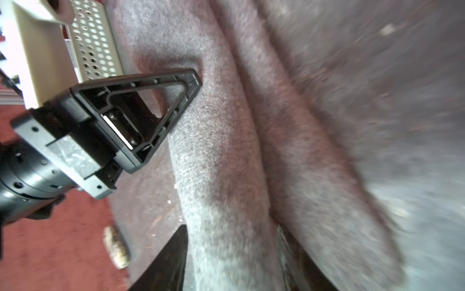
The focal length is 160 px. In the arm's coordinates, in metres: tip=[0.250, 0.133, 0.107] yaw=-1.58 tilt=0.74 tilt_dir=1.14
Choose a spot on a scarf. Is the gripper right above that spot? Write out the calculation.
Scarf: at (220, 151)
Where the gripper would land: (243, 224)
Gap right in the image ≈ -0.027 m
Gap up in the image ≈ 0.040 m
Image right, in the arm's axes = (cos(yaw), sin(yaw)) = (cos(-1.58), sin(-1.58)) = (-0.009, -1.000)
Image up, in the arm's axes = (-sin(yaw), cos(yaw)) = (1.000, -0.009)
Move = gap right × image right + gap up × image up = -0.027 × (-0.009, -1.000) + 0.040 × (1.000, -0.009) = (0.040, 0.027) m
New position = tip + move = (0.250, 0.133) + (0.040, 0.027) = (0.290, 0.160) m
Length of the move = √(0.040² + 0.027²) = 0.048 m
Lined up (within 0.02 m)? 0.048 ≥ 0.02, so no
